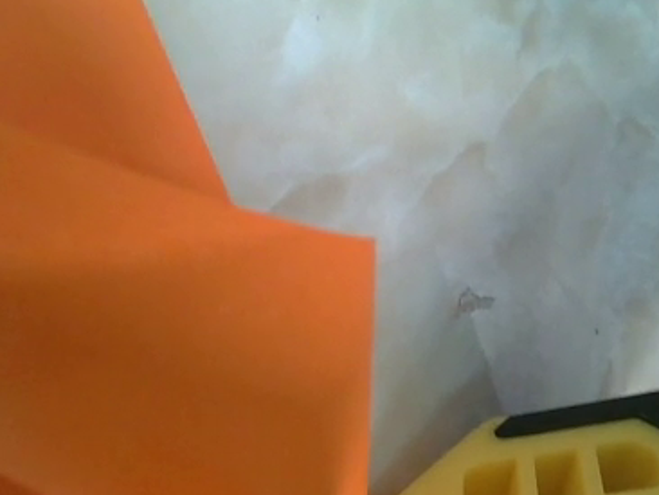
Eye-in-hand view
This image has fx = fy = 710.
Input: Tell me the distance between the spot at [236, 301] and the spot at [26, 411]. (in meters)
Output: roughly 0.029 m
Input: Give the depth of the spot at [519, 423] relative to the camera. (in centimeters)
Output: The spot at [519, 423] sits about 12.2 cm away.
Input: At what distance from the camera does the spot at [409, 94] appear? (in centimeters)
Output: About 12.1 cm from the camera.
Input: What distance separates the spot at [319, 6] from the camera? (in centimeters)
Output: Maybe 10.5 cm.
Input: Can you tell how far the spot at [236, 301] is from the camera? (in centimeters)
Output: Roughly 9.2 cm.
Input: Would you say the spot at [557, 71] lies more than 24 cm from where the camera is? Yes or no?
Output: No
